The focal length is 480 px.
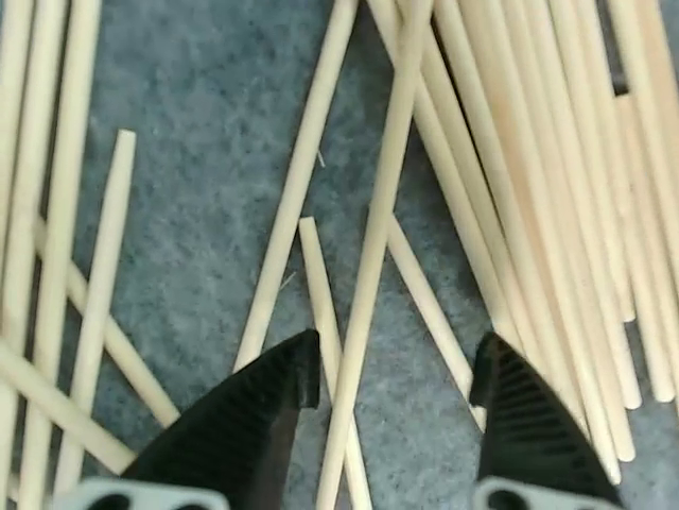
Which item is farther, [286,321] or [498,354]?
[286,321]

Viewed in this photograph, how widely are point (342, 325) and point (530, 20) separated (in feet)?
0.302

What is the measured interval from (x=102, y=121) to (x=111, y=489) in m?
0.087

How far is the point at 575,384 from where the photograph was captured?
0.140 meters

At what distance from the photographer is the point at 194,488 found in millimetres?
76

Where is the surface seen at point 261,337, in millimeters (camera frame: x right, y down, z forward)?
(-25, 23, 132)

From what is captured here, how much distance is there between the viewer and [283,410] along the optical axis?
0.101 m

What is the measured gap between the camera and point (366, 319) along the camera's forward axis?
0.133 m

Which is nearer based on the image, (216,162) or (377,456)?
(216,162)

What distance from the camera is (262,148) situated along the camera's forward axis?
4.84 inches

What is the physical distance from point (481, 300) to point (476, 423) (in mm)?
39

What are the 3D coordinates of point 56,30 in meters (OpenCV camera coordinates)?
(-0.068, -0.052, 0.109)

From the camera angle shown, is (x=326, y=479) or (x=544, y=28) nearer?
(x=544, y=28)

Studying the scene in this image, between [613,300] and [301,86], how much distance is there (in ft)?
0.338

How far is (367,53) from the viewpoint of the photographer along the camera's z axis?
4.72 inches

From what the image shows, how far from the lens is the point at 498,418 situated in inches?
3.63

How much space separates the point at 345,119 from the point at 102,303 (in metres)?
0.078

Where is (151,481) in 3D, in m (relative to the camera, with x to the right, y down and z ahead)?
(-0.032, 0.036, 0.076)

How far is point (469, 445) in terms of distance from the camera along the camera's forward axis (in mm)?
146

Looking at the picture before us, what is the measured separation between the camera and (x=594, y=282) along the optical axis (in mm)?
134

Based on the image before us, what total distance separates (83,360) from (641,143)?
15.6 centimetres
